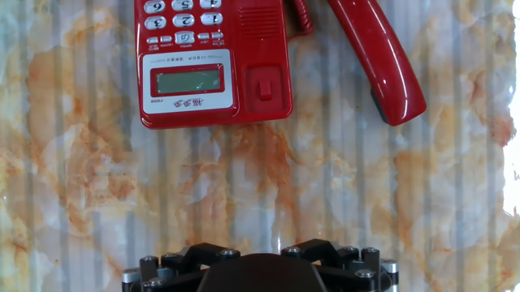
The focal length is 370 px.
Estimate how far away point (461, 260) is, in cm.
44.7
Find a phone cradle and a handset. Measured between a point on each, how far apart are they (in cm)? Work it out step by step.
Phone cradle: at (266, 77), depth ≈ 39.5 cm
Handset: at (375, 56), depth ≈ 40.5 cm
Difference in the image plane ≈ 12.3 cm
Depth difference = 40.5 - 39.5 = 1.0 cm
Distance = sqrt(difference in the image plane^2 + depth difference^2) = sqrt(12.3^2 + 1.0^2) = 12.3 cm
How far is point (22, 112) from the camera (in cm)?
43.5
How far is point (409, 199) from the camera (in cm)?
44.5
